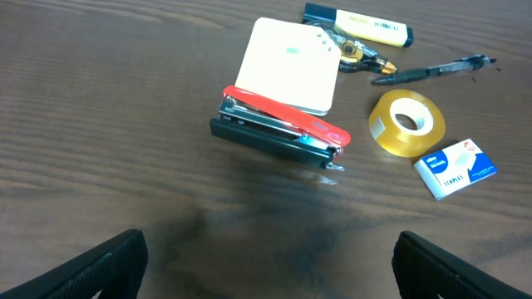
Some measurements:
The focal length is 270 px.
Reaching the stapler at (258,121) means the fingers travel 0.7 cm left, 0.4 cm up and 11.6 cm forward.
The small blue-and-white box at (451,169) sits 17.1 cm from the gripper's fingertips.
The tape roll at (407,142) is positioned to the gripper's right.
Looking down the gripper's axis, the fingertips are behind the tape roll at (407,142) by 11.6 cm.
